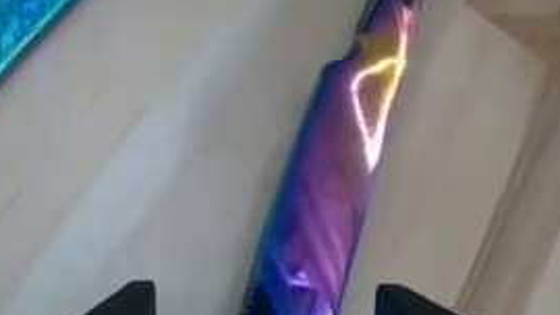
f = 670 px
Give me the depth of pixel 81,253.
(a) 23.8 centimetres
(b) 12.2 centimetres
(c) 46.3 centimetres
b

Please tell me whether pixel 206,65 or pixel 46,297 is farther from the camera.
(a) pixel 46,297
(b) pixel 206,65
b

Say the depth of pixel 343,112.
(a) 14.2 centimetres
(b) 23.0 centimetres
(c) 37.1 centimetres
a

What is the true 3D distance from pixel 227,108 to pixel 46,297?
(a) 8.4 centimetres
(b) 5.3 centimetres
b

